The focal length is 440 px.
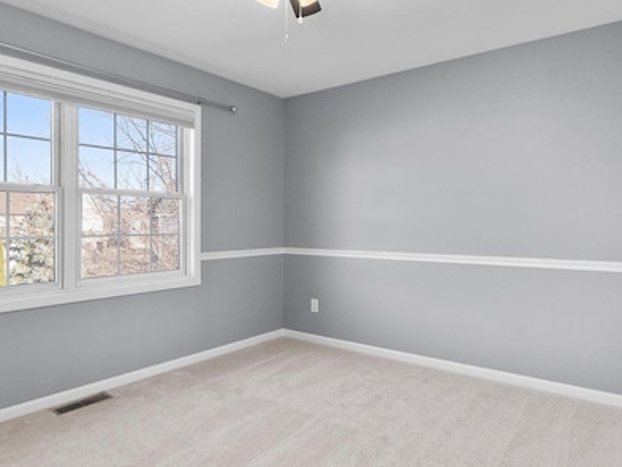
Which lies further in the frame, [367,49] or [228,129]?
[228,129]

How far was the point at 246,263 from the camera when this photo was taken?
170 inches

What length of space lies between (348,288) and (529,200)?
178 centimetres

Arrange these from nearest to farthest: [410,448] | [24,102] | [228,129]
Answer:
1. [410,448]
2. [24,102]
3. [228,129]

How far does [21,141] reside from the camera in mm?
2904

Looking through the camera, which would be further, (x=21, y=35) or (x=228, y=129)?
(x=228, y=129)

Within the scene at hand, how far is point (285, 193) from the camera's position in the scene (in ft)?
15.4

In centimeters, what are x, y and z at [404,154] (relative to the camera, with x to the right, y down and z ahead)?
(82, -70, 384)

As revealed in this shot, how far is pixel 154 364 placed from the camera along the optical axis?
11.6ft

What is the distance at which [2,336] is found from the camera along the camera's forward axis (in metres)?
2.76

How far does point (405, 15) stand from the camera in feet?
9.08

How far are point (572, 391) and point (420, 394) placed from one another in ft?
3.40

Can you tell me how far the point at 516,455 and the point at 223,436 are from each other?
158 centimetres

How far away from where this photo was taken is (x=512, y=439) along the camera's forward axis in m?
2.46

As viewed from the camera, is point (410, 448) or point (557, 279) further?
point (557, 279)

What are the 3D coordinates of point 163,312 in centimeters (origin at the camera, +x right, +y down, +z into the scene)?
(-117, 63, 361)

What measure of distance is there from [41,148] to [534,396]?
3.73 metres

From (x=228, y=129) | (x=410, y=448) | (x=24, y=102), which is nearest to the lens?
(x=410, y=448)

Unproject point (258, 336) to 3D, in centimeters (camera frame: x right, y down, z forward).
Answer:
(-51, 101, 443)

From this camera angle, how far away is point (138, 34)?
3.16 meters

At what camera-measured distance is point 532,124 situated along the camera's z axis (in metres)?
3.17

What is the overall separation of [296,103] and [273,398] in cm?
291

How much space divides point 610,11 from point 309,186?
2773 mm
